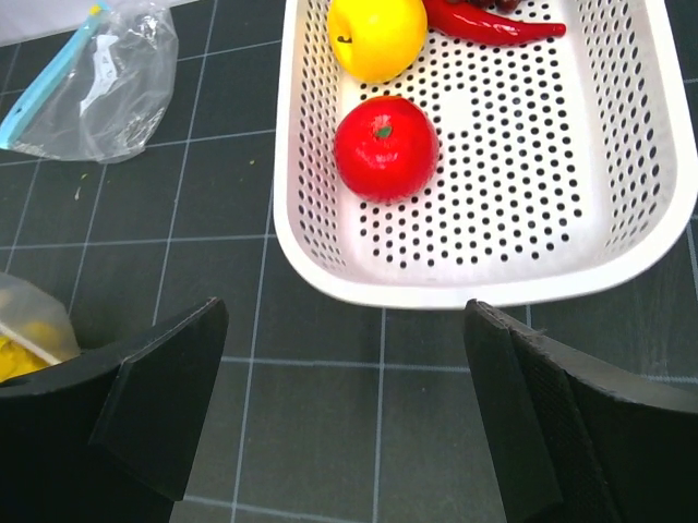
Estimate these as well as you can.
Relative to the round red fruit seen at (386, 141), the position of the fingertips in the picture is lower.
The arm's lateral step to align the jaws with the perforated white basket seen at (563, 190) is 15.8 cm right.
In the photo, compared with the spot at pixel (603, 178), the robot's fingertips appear lower.
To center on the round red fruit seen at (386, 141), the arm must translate right.
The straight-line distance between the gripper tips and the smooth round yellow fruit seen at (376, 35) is 26.0 cm.
